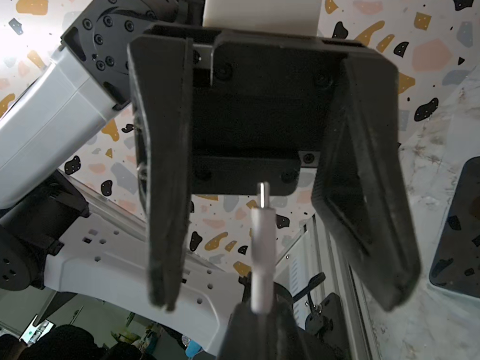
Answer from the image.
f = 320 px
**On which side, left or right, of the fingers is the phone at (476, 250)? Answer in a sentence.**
The lateral correction needed for the phone at (476, 250) is to the right.

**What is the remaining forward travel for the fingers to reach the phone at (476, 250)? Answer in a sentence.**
The forward distance from the fingertips along the gripper's axis to the phone at (476, 250) is 0.165 meters.

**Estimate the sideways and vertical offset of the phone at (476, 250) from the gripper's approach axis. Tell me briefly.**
Go 0.199 meters right and 0.138 meters down.

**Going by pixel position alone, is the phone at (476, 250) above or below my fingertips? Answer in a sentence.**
The phone at (476, 250) appears above the fingertips in the photo.

